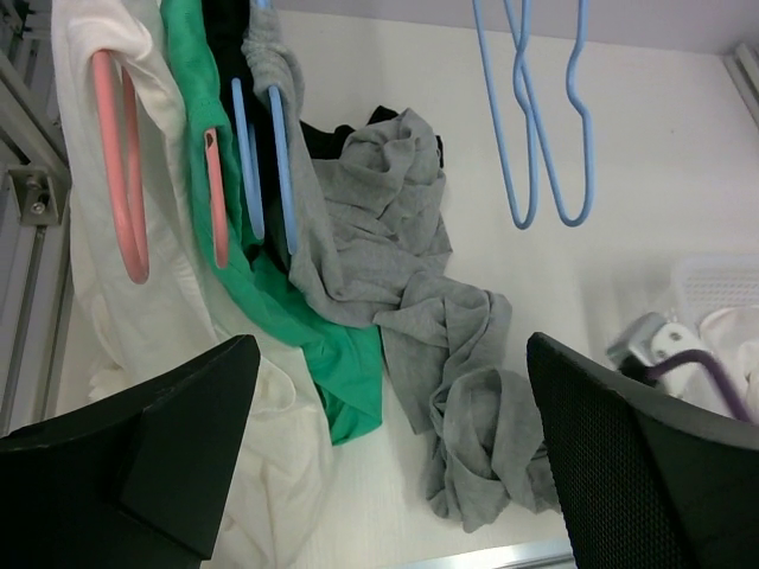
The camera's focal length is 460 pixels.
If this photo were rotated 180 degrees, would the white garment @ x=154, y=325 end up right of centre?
yes

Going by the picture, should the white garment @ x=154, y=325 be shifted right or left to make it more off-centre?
left

